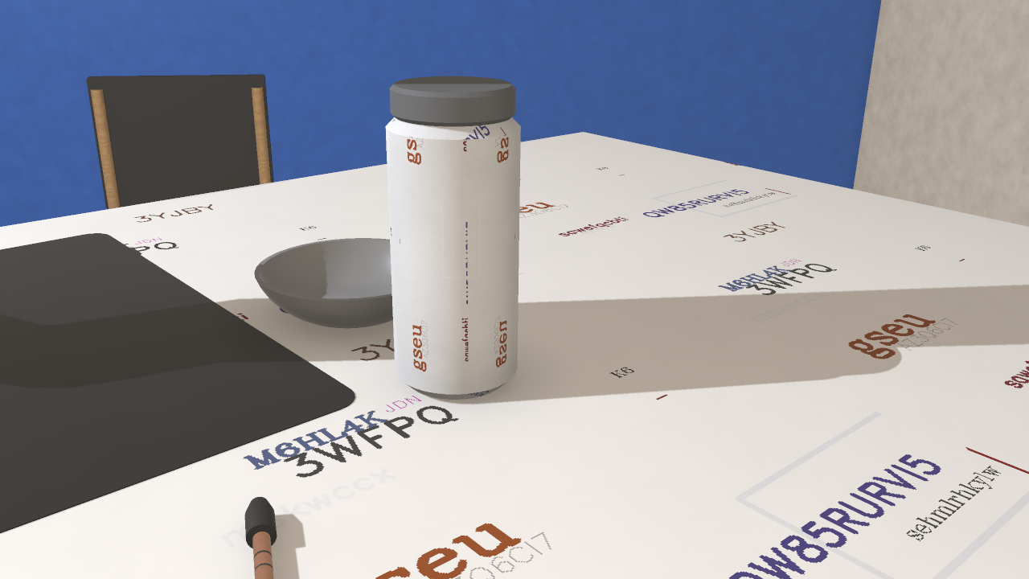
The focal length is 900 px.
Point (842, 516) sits 0.360 metres from the camera.
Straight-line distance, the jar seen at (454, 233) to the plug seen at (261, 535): 0.157 metres.
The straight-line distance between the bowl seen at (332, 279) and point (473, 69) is 2.955 metres.
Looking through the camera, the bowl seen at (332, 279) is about 0.584 metres away.
